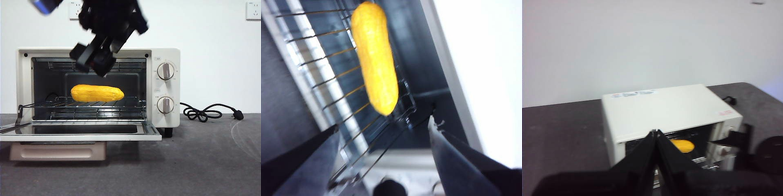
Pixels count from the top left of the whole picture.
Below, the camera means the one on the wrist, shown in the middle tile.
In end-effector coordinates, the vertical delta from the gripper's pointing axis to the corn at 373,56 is 1.1 inches up.
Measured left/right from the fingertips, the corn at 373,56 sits 0.6 inches to the left.
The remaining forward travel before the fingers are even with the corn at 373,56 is 4.6 inches.
